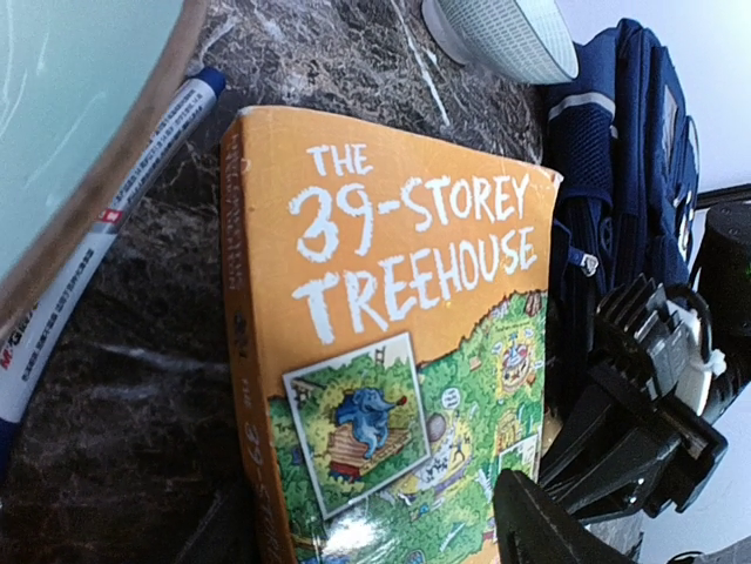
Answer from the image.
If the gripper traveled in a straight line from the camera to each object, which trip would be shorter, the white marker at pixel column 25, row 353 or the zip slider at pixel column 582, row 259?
the white marker
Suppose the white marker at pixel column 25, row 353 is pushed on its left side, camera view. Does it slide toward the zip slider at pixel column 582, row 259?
yes
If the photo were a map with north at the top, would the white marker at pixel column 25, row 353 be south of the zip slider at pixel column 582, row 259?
yes
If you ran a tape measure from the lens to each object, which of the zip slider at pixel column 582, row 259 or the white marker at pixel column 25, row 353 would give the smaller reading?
the white marker
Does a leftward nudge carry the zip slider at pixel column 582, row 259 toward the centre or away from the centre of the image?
toward the centre
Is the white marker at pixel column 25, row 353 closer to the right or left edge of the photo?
left
